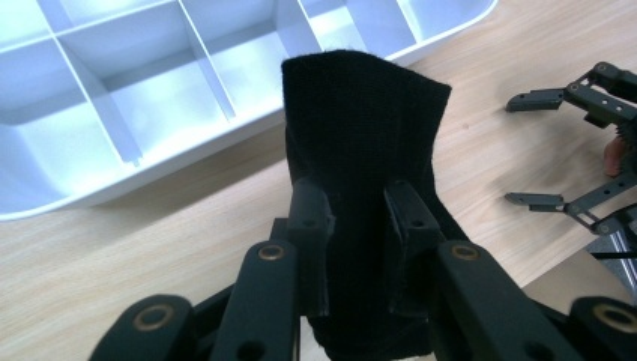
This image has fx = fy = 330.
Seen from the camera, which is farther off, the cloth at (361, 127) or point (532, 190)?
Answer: Point (532, 190).
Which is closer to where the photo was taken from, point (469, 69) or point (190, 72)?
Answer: Point (190, 72).
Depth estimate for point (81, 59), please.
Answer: 0.178 meters.
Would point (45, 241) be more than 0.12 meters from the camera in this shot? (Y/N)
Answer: Y.
